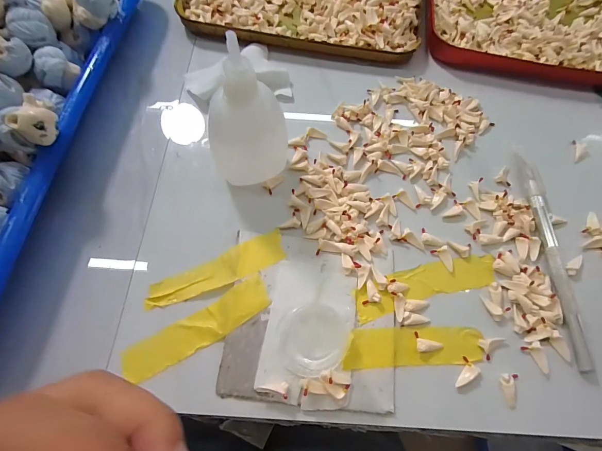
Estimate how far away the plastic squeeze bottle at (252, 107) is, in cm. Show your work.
Edge pixels: (229, 30), (254, 184)
Real span ≈ 8.6 cm
Apparent span = sqrt((254 - 229)^2 + (184 - 30)^2) = 156 px
Focal length ≈ 310 px
Depth = focal length * real span / apparent span = 310 * 8.6 / 156 = 17.1 cm
